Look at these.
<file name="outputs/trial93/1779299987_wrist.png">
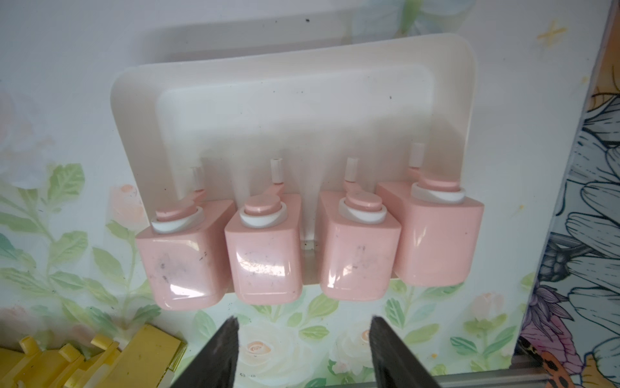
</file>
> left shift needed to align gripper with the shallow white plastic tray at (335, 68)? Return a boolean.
False
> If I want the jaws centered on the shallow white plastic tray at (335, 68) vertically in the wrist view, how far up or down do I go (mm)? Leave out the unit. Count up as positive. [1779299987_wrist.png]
101
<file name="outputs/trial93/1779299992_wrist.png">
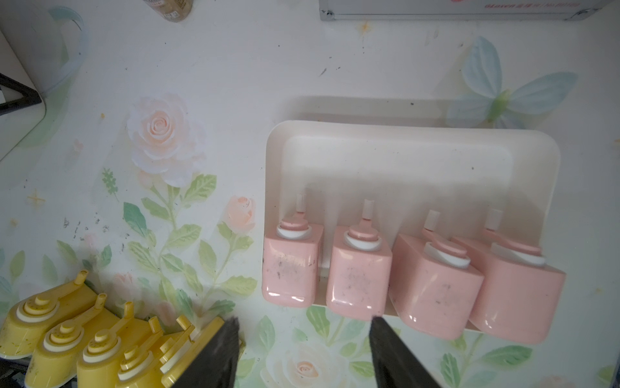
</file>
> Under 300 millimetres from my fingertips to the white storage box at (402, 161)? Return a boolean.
True
